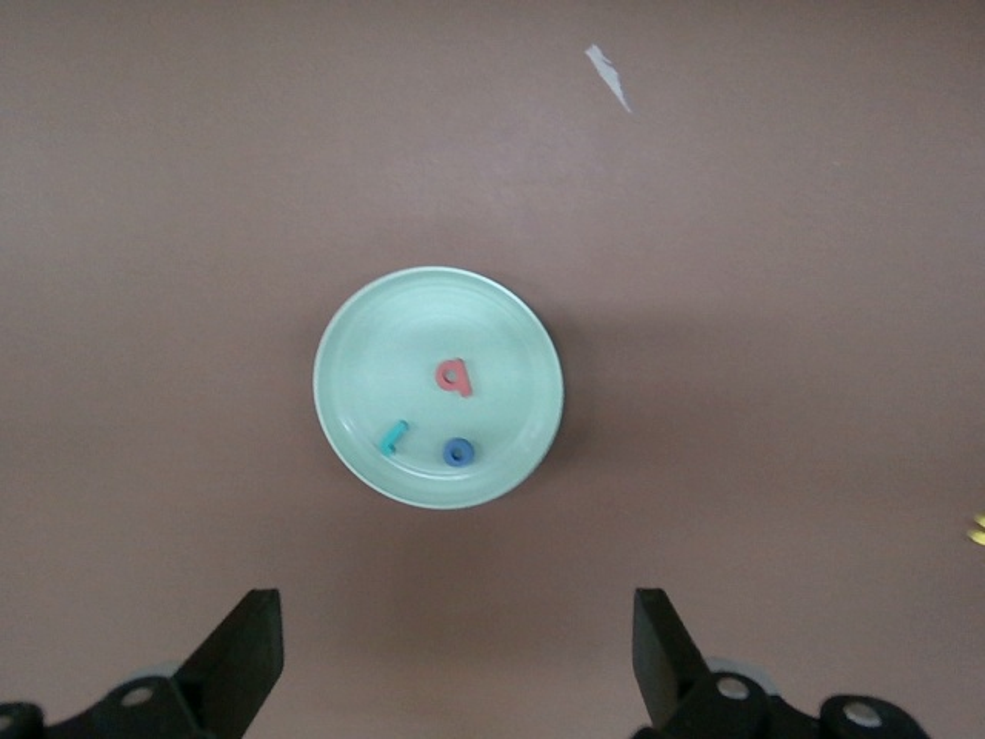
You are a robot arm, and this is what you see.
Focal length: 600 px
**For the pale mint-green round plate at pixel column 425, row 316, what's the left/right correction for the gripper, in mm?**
left: 48mm

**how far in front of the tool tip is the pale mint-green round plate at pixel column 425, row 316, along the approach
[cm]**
32.6cm

